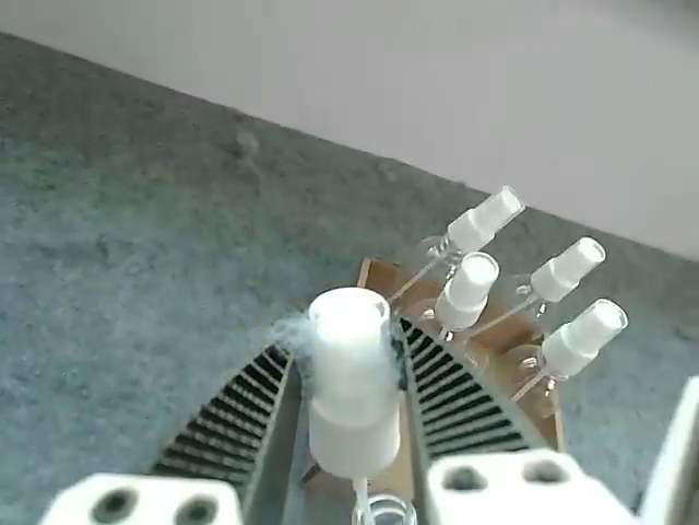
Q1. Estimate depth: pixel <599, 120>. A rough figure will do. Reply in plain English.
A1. It's 47 cm away.

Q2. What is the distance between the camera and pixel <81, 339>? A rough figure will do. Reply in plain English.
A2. Pixel <81, 339> sits about 29 cm away.

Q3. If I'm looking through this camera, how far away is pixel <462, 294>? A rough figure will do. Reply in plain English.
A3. Estimated at 24 cm.

